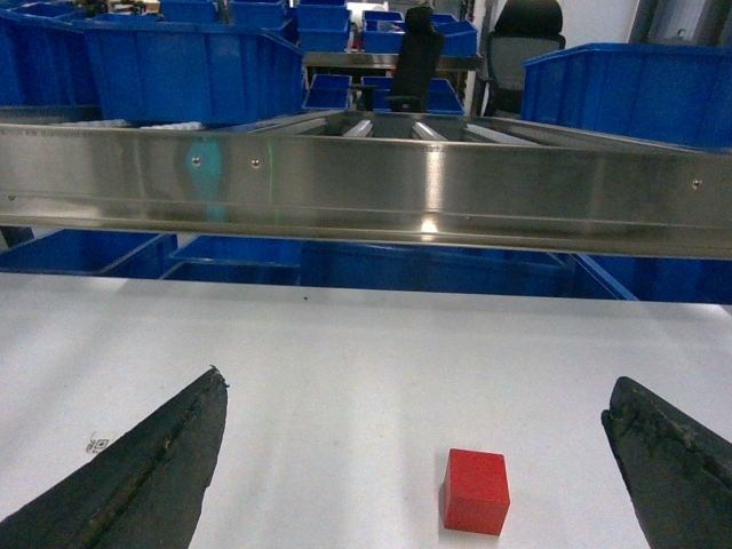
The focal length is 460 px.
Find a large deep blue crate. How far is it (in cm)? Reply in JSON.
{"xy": [158, 71], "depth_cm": 88.2}
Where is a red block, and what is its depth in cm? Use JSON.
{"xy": [476, 483], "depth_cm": 27.9}
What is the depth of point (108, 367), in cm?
41.0
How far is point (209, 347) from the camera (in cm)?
44.0
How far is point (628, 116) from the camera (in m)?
0.894
